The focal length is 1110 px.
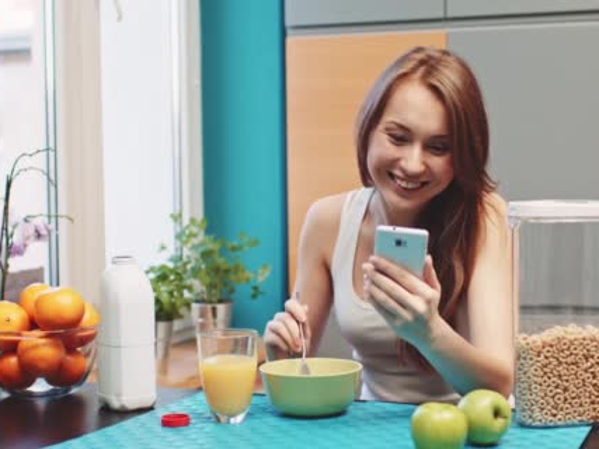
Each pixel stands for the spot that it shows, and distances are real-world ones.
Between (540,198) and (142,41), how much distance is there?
1264mm

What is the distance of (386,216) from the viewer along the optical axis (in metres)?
2.18

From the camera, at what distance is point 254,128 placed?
330cm

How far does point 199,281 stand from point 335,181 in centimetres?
49

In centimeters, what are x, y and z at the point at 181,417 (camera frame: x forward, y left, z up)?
(158, 17, -27)

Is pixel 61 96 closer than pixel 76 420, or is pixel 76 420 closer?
pixel 76 420

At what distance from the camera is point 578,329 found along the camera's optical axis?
5.07 feet

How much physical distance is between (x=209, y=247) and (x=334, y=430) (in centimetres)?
158

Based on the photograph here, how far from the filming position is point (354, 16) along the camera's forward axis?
3.14 m

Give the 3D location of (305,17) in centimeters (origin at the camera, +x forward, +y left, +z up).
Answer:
(319, -2, 59)

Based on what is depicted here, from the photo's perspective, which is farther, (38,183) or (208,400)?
(38,183)

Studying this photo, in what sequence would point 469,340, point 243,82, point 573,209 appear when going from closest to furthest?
point 573,209, point 469,340, point 243,82

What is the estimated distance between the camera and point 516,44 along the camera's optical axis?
9.82ft

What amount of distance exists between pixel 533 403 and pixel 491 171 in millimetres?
1556

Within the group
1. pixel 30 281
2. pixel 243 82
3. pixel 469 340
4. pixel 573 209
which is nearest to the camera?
pixel 573 209

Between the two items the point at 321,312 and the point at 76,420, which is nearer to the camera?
the point at 76,420

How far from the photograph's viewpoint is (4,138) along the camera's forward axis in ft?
8.82

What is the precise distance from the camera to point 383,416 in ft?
5.26

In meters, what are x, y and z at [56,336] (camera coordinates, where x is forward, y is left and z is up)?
(1.76, 0.39, -0.18)

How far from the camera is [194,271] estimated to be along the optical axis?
120 inches

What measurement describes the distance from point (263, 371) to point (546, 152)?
1.57 meters

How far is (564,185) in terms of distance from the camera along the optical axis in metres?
2.98

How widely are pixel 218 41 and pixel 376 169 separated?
1.49 m
